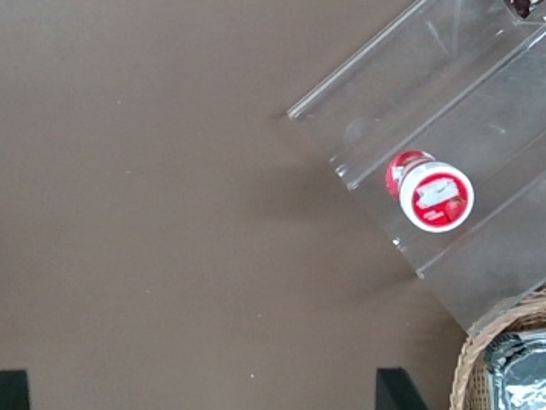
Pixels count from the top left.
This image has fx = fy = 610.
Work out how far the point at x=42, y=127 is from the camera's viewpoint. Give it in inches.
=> 23.5
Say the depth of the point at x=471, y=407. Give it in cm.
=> 63.5
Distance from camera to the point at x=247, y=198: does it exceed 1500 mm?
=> no
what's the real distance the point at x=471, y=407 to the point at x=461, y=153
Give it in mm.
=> 255
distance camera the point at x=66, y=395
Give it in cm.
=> 67.9
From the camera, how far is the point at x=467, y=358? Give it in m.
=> 0.584
